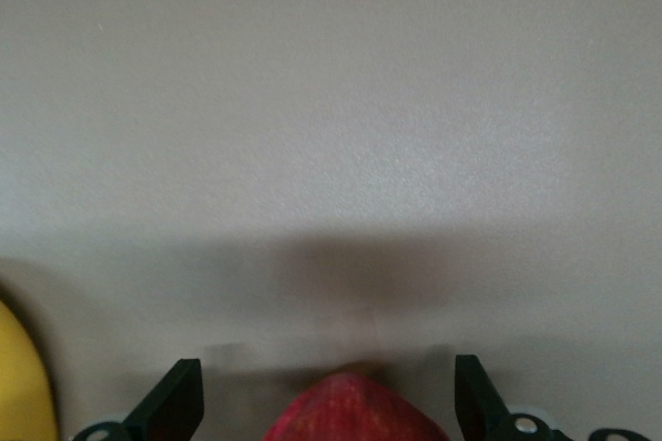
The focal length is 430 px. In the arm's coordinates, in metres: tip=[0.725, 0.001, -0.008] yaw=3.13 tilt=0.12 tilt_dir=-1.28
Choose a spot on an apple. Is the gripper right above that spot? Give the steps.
Apple: pixel (352, 423)
Going straight down, the gripper lands at: (331, 366)
Error right in the image ≈ 0.010 m
Error up in the image ≈ -0.005 m
Image right, in the arm's axes = (cos(yaw), sin(yaw)) = (cos(3.13), sin(3.13)) = (-1.000, 0.012)
Image up, in the arm's axes = (-sin(yaw), cos(yaw)) = (-0.012, -1.000)
Move = error right · image right + error up · image up = 0.010 · (-1.000, 0.012) + (-0.005) · (-0.012, -1.000) = (-0.010, 0.005) m
Target = tip + move = (0.725, 0.001) + (-0.010, 0.005) = (0.715, 0.006) m
Length of the move = √((-0.010)² + 0.005²) = 0.011 m
Lined up (within 0.02 m)? 0.011 < 0.02, so yes
